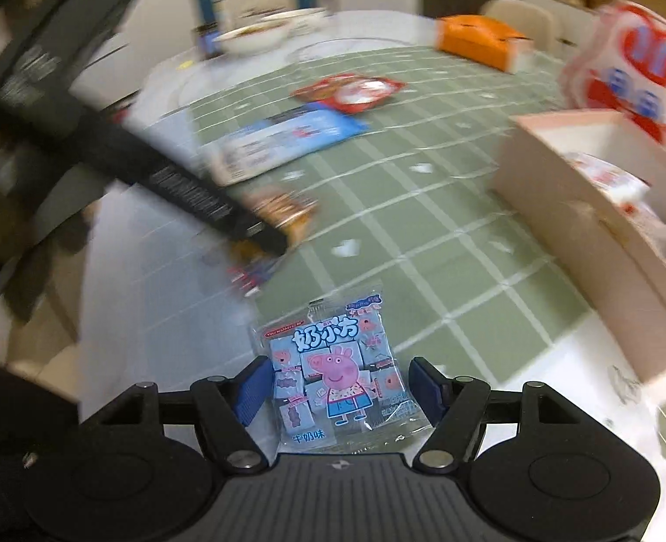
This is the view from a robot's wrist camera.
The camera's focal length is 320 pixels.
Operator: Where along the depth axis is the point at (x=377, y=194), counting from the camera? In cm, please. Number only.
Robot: 24.6
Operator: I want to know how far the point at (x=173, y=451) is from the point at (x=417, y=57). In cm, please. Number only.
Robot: 60.5
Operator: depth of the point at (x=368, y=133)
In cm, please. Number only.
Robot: 30.3
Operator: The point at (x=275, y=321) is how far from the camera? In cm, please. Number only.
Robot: 19.0
